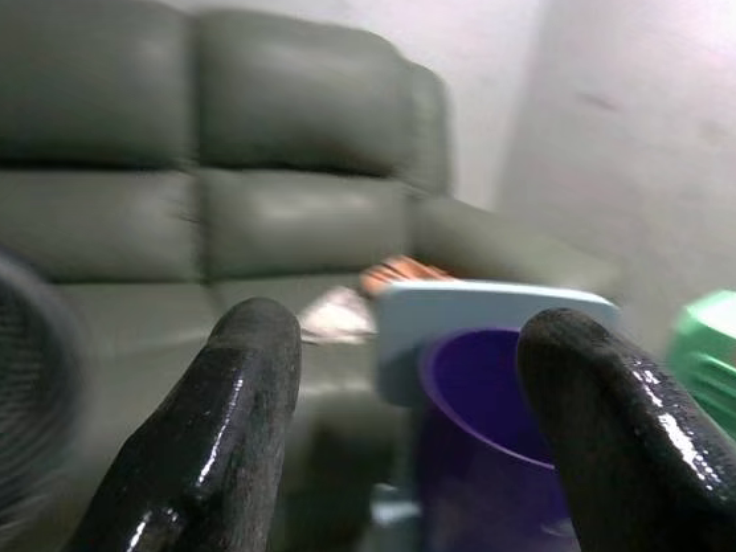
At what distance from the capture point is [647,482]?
61mm

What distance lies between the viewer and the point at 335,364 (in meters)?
0.90

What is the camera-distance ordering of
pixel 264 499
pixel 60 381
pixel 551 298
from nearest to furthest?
pixel 264 499 < pixel 60 381 < pixel 551 298

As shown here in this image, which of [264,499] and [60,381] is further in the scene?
[60,381]

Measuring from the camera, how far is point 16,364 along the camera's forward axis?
14.36 inches

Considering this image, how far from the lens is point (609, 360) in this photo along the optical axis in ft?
0.24

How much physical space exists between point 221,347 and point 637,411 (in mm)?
56

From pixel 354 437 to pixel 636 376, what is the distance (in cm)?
82.2

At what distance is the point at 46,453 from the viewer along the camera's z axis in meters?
0.39

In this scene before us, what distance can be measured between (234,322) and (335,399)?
0.79m

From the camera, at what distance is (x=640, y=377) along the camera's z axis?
7.0 centimetres

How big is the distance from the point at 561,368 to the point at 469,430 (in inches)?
21.60

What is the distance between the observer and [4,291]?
334 millimetres

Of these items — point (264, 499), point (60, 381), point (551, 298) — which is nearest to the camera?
point (264, 499)

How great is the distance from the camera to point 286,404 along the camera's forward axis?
0.294 feet

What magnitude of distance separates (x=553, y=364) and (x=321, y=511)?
91.8cm

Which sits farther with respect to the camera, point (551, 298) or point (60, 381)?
point (551, 298)

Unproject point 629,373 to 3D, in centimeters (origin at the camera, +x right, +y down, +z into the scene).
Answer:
(3.5, 1.3, 7.1)

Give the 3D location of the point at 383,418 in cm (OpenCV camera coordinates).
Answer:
(2.6, 23.1, 86.5)

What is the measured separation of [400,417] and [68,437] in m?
0.56

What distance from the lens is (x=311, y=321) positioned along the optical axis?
102.3cm

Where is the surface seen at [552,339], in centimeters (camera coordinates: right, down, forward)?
(3.1, 1.1, 9.0)
